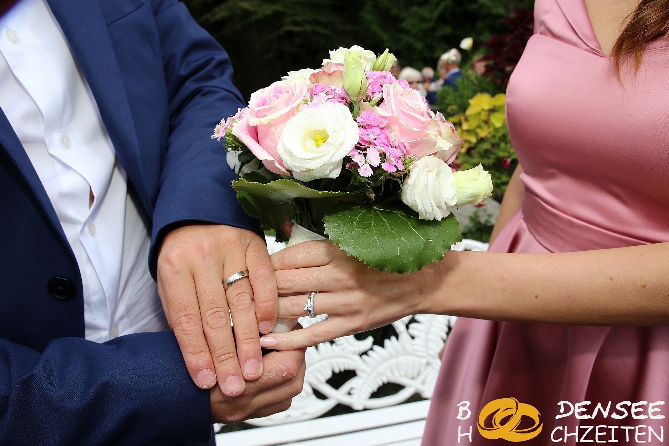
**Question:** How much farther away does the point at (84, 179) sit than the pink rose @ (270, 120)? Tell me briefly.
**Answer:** My estimate is 8.3 cm.

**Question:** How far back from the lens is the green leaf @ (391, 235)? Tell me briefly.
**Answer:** 45.6 cm.

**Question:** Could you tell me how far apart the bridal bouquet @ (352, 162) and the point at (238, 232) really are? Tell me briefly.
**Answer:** About 15.8 cm apart.

